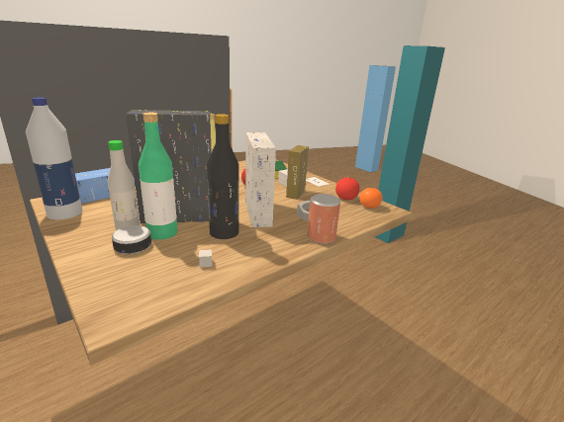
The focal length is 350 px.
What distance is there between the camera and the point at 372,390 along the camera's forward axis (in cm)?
135.6

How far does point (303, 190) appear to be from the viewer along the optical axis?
3.843ft

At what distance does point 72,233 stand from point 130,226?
160 millimetres

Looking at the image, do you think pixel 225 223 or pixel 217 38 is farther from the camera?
pixel 217 38

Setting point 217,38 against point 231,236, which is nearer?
point 231,236

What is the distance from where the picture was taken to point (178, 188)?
35.29 inches

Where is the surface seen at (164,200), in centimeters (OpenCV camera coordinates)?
(-27.9, -2.6, 81.3)

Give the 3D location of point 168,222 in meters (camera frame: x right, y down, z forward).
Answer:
(-0.279, 0.029, 0.841)

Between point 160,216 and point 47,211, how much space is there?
0.348m

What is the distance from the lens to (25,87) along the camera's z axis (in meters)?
1.183

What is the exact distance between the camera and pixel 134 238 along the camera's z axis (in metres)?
0.779

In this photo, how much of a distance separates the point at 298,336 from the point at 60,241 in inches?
43.27

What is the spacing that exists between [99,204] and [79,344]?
2.671ft

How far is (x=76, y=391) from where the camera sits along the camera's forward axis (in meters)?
1.272

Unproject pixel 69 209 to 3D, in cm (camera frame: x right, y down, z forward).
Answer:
(-57.6, -0.5, 92.0)

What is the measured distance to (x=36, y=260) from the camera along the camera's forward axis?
2.008 m

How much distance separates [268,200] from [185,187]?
22.1 cm

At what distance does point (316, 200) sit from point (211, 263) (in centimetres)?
29.1

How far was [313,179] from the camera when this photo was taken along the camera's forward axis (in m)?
1.309

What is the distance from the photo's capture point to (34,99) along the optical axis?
81.1cm
